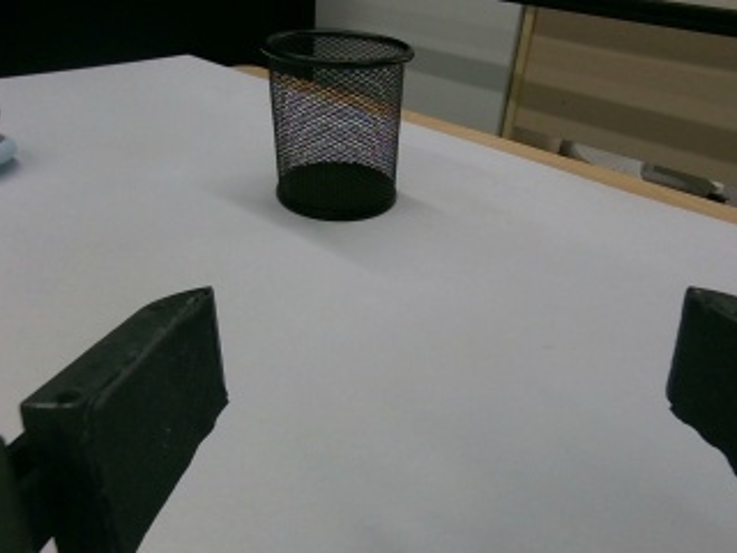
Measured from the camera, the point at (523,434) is 19 cm away.
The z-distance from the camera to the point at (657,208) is 36 cm.
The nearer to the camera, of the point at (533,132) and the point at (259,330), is the point at (259,330).
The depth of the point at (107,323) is 23 cm.
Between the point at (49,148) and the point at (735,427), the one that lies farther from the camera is the point at (49,148).
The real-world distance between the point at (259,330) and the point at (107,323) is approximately 7 cm.
